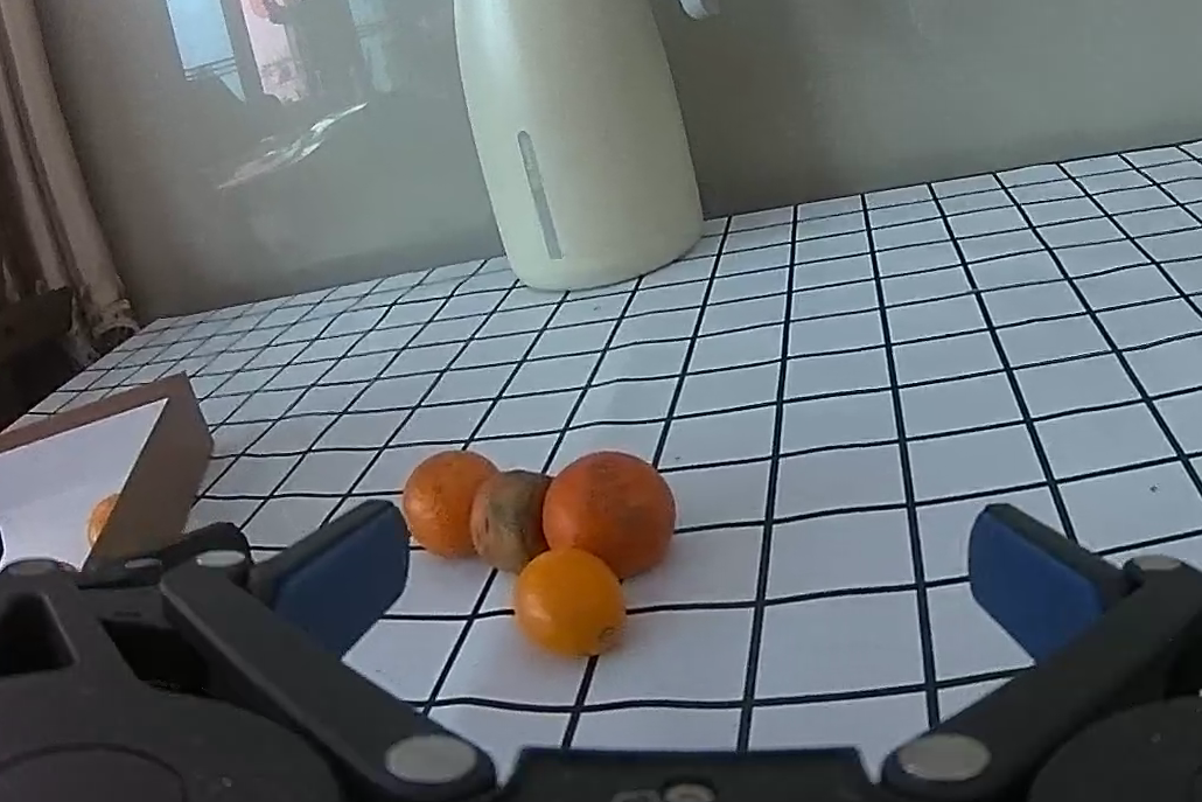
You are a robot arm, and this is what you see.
Towing the cream jug and the small orange at <570, 599> away from the lens together, is the cream jug the trailing one? Answer: no
Pulled directly away from the camera, would the cream jug lead the way ahead of the brownish blemished fruit at <509, 517>? Answer: yes
